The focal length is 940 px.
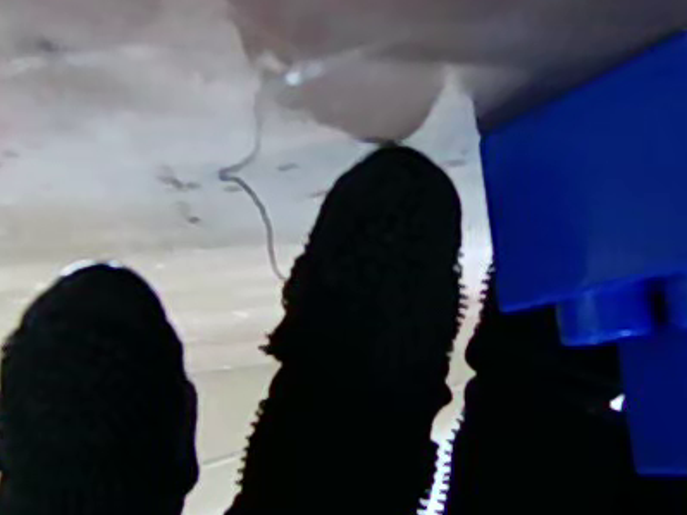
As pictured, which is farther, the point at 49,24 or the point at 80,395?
the point at 80,395

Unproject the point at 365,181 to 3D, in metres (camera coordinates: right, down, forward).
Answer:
(0.003, -0.007, 0.093)

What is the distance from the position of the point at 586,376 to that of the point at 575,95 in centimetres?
3.6

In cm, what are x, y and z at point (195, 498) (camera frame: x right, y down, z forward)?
(-6.3, 10.5, 41.8)

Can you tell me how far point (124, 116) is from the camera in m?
0.086

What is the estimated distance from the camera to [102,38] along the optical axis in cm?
7.0

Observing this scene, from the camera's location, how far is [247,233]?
141 mm

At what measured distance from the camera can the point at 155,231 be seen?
132 mm

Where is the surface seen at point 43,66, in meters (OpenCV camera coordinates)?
(-0.022, -0.014, 0.074)

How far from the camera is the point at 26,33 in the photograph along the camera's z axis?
0.068m

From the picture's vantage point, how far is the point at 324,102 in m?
0.086

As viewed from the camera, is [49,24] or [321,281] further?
[321,281]

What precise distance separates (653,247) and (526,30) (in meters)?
0.021

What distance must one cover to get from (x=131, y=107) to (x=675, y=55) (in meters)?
0.046

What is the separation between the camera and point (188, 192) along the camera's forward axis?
0.113 meters

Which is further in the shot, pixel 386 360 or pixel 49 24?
pixel 386 360

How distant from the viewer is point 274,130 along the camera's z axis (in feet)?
0.304

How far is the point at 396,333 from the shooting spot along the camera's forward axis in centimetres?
9.1

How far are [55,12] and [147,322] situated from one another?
0.144ft
